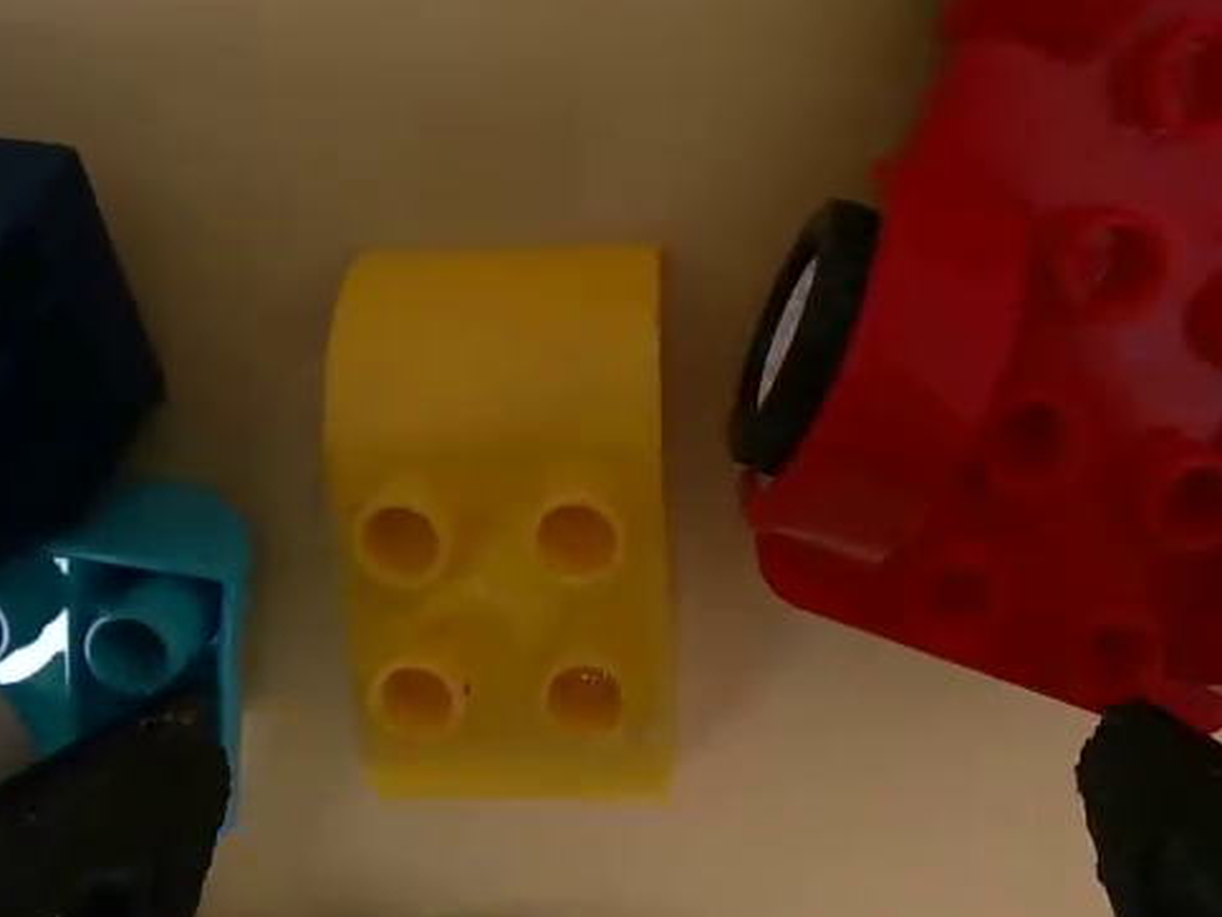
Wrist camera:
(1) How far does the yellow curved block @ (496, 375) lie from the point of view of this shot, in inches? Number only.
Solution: 4
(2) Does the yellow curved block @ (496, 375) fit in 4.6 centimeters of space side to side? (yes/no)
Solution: yes
